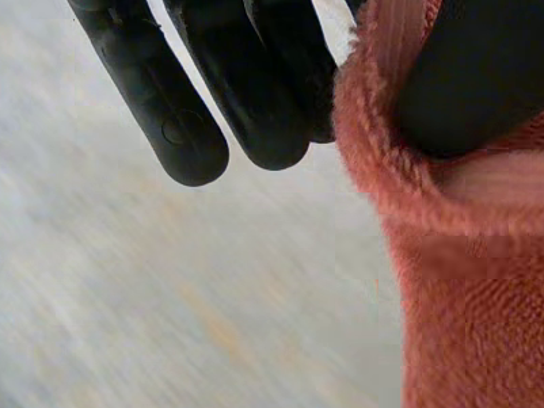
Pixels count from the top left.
Find the depth of the spot at 390,377. -> Somewhere near 46 cm.
The spot at 48,99 — depth? -> About 67 cm from the camera.
The spot at 111,171 is how far from the camera? -> The depth is 61 cm.
the camera and the spot at 204,399 less than 30 cm apart? -> No.
Looking at this photo, what's the depth of the spot at 242,312? -> Close to 52 cm.
